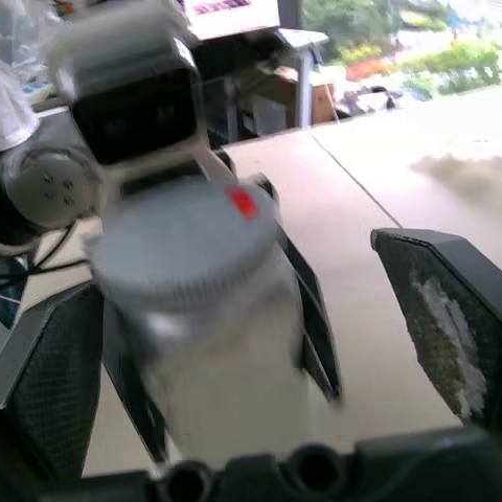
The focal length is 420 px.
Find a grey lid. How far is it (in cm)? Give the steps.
Location: (182, 243)
Edges: (91, 259), (276, 226)
Apparent size = sqrt((276 - 91)**2 + (259 - 226)**2) = 188 px
Real size ~ 4.5 cm
Distance from the camera = focal length * real size / apparent size = 420 * 4.5 / 188 = 10.1 cm
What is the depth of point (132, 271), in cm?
9.1
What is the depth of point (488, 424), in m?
0.063
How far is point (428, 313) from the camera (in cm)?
7.7
